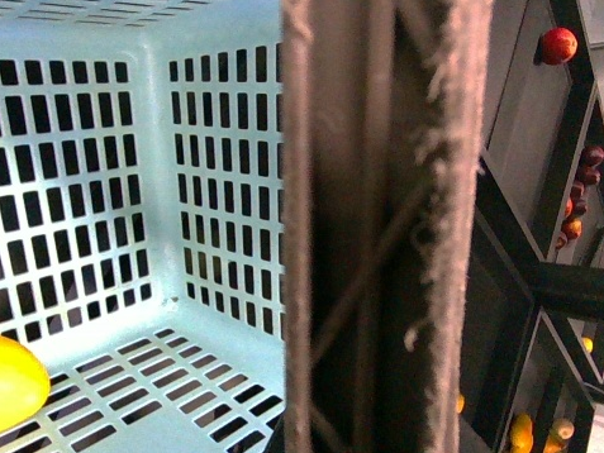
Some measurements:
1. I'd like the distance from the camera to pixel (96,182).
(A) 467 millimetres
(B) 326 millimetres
(B)
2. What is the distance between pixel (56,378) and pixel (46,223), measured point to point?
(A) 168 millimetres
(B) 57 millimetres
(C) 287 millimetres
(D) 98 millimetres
(D)
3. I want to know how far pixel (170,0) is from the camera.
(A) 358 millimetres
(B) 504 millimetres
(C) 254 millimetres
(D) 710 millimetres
(C)
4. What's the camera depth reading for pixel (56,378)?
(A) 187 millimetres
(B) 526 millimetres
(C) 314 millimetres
(C)
